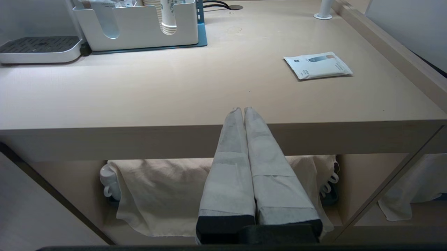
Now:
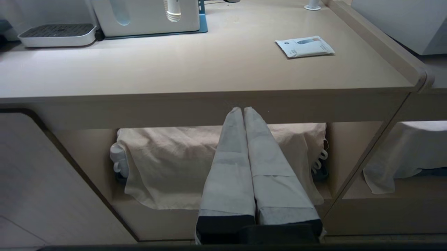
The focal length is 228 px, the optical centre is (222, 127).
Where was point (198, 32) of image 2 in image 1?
[197, 46]
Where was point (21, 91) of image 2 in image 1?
out of view
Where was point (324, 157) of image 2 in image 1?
[335, 180]
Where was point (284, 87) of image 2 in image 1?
[296, 118]
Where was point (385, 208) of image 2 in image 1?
[400, 235]
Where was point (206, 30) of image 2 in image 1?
[205, 44]
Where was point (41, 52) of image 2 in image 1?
[18, 69]
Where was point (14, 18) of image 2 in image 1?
out of view
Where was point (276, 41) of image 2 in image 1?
[284, 58]
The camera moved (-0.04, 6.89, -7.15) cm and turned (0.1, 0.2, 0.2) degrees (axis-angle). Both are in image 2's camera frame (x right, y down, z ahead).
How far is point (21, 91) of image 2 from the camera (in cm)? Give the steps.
Same point in image 1: out of view, so can't triangulate
Estimated depth ~ 49.2 cm
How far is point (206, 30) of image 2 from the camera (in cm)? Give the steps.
Same point in image 1: (205, 44)
Lens distortion: small
With the camera's turn undone = (205, 44) rotated by (-0.1, -0.2, -0.2) degrees = (204, 44)
Shift in y = 44 - 30 = 14 px
Pixels from centre = 44 - 127 = -83 px
Depth = (focal length * move down - pixels from centre * move ahead) / shift = (228 * 6.89 - (-83) * (-7.15)) / 14 = (1570.92 - 593.45) / 14 = 977.47 / 14 = 69.8 cm
